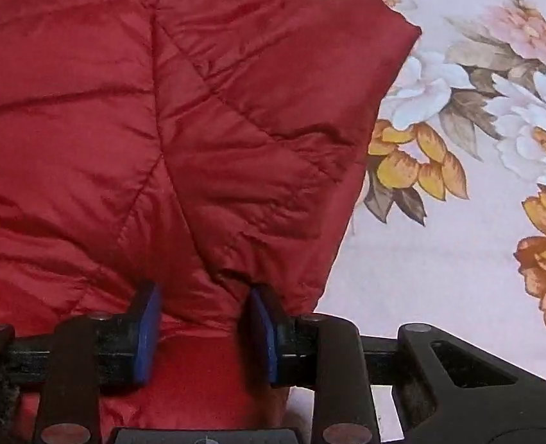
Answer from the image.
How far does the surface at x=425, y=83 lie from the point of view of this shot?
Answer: About 28.7 cm.
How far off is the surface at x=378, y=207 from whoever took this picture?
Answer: It's 22.8 cm away.
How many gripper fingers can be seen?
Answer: Two
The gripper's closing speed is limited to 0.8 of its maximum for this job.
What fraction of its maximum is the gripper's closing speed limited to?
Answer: 0.8 of its maximum
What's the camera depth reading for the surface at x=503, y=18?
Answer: It's 35.4 cm away.
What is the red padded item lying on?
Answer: It is lying on a pale surface printed with flowers.
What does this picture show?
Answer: A black two-fingered gripper is at a red, quilted, padded piece of clothing lying on a pale surface with a floral pattern.
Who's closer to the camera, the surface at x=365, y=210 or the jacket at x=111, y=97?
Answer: The nearer one is the jacket at x=111, y=97.
